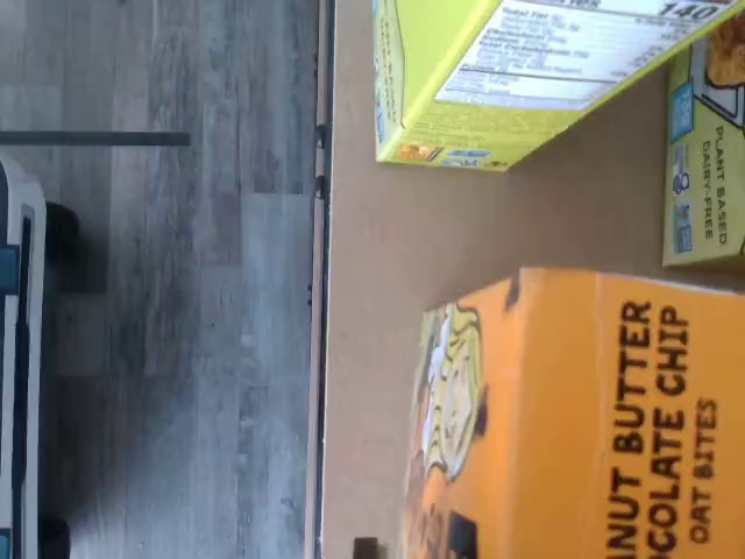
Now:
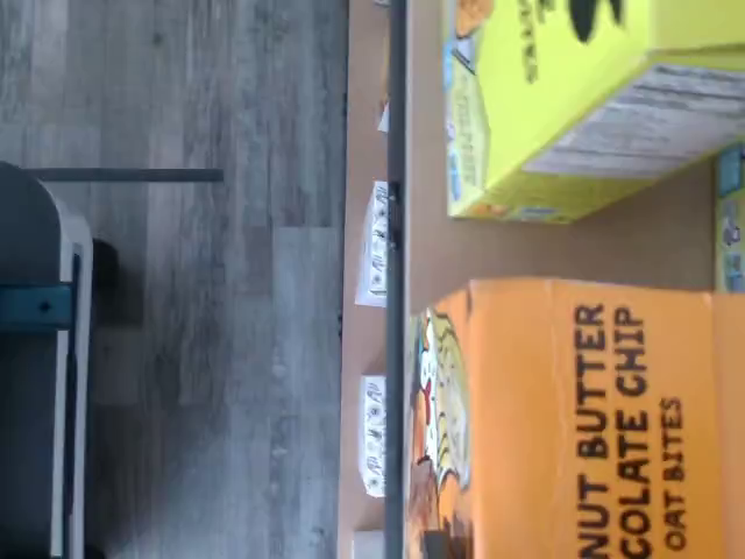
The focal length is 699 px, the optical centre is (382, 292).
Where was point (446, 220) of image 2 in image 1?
[375, 167]
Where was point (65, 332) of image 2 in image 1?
[15, 298]
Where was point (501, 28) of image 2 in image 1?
out of view
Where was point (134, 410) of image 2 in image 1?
[98, 380]
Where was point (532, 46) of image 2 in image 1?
out of view
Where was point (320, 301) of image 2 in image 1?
[291, 269]
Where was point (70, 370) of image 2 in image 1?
[21, 337]
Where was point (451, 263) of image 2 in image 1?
[378, 213]
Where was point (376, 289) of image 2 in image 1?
hidden
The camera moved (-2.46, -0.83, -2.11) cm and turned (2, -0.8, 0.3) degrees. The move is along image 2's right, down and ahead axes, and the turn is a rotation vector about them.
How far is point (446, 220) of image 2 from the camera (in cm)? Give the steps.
Match in image 1: (375, 167)
Lens distortion: small
With the camera's turn undone = (375, 167) rotated by (-2, 0.8, -0.3) degrees = (384, 192)
Disparity in x = 384 - 446 = -62 px
Pixels from centre = 384 - 382 = 2 px
Depth = (focal length * move right - pixels from centre * move ahead) / disparity = (699 * (-2.46) - 2 * (-2.11)) / (-62) = (-1719.54 - (-4.22)) / (-62) = -1715.32 / (-62) = 27.7 cm
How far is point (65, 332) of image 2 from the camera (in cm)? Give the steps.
Match in image 1: (15, 298)
Lens distortion: small
With the camera's turn undone = (15, 298) rotated by (-2, 0.8, -0.3) degrees = (27, 324)
Disparity in x = 27 - 65 = -38 px
Pixels from centre = 27 - 382 = -355 px
Depth = (focal length * move right - pixels from centre * move ahead) / disparity = (699 * (-2.46) - (-355) * (-2.11)) / (-38) = (-1719.54 - 749.05) / (-38) = -2468.59 / (-38) = 65.0 cm
